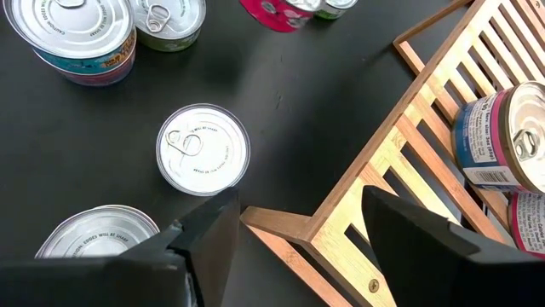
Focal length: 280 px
(1) How much distance lies between pixel 290,261 and pixel 307,53, point to point?
a) 27.9 centimeters b) 44.5 centimeters
Solution: a
(2) Between pixel 407,130 and pixel 465,262, which is further from where the shot was taken?
a) pixel 465,262 b) pixel 407,130
Solution: b
(3) Am I right that pixel 307,53 is closer to the camera than pixel 405,204, or not?
a) No b) Yes
Solution: a
(4) What depth would a depth sensor at the camera report for pixel 88,139?
a) 48.3 centimeters b) 27.7 centimeters
Solution: b
